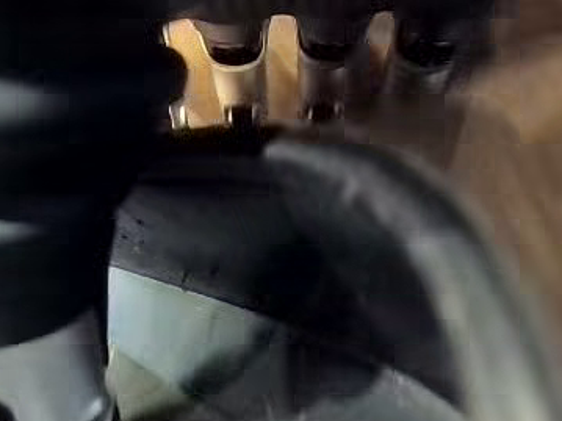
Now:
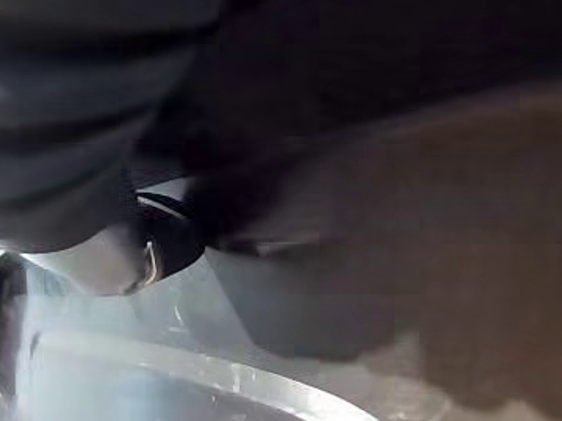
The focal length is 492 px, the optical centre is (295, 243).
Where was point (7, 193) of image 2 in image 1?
on the gripper
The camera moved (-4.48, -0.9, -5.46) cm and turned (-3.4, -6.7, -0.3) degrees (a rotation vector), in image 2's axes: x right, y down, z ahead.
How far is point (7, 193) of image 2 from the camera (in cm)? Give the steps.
In image 1: it moves with the camera, so can't triangulate
Depth by eye ≈ 6.9 cm
